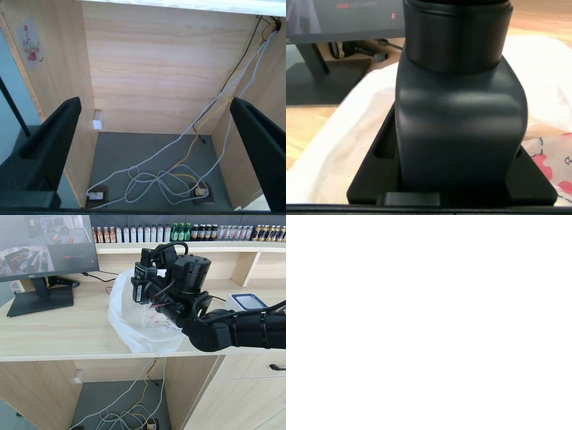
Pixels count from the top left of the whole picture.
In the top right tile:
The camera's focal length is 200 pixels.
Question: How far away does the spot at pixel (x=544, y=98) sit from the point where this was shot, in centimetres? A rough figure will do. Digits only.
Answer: 21

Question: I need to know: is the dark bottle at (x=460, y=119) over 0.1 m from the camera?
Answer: no

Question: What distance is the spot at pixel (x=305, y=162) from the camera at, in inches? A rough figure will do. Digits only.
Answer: 4

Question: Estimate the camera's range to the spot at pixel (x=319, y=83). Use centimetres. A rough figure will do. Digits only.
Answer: 43

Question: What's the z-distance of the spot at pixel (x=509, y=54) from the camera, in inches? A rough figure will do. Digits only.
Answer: 8

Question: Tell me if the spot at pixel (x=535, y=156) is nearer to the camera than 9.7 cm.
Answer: no

